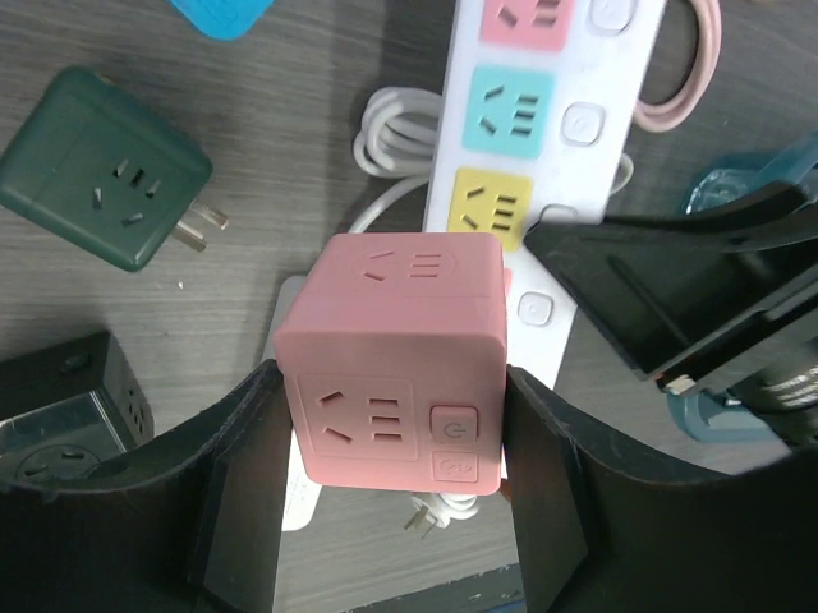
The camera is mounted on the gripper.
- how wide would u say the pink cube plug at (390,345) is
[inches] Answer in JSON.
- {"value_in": 2.2}
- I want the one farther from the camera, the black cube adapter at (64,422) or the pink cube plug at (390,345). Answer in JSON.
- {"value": "black cube adapter"}
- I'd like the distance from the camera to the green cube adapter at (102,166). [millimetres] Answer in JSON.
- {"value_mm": 180}
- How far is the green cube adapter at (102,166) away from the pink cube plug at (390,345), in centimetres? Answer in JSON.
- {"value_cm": 13.6}
